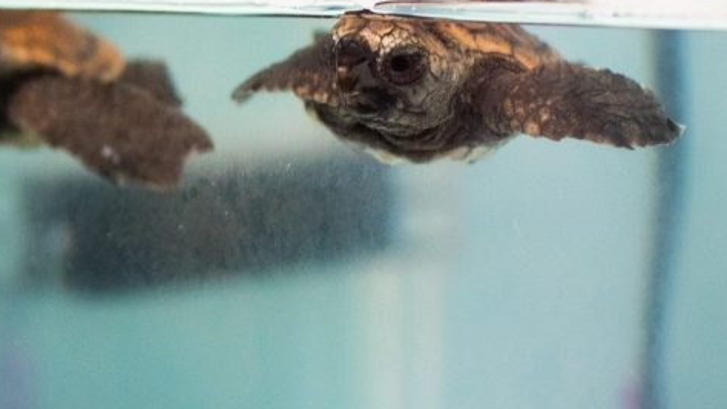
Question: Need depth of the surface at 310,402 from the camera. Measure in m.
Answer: 0.368

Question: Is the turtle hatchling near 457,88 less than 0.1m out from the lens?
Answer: No.

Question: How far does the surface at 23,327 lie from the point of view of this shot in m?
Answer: 0.416

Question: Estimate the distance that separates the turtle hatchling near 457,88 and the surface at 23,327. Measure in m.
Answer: 0.136

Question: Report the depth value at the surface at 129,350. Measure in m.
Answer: 0.394

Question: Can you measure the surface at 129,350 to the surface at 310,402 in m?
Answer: 0.050

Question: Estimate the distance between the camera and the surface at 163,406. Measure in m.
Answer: 0.390

